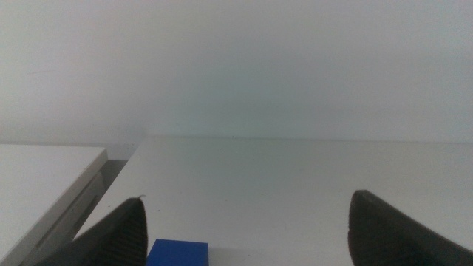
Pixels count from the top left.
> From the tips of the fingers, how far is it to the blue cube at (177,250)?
20.9 centimetres
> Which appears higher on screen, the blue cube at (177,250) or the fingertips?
the fingertips
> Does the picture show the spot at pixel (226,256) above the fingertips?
no
